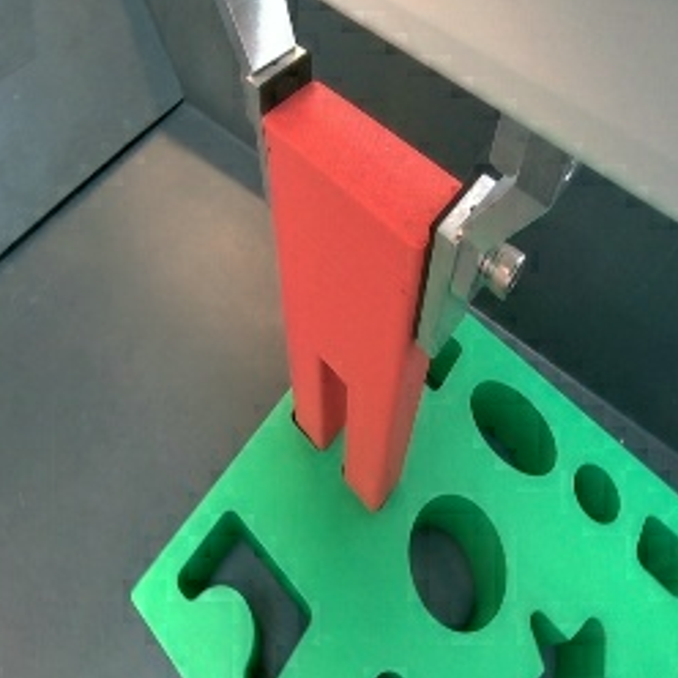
closer to viewer the spot at pixel (613,602) vs the spot at pixel (280,258) = spot at pixel (280,258)
closer to viewer the spot at pixel (529,17) vs the spot at pixel (203,310) = spot at pixel (529,17)
closer to viewer the spot at pixel (422,315) vs the spot at pixel (608,405) = spot at pixel (422,315)
the spot at pixel (274,66) depth value (cm) = 13.0
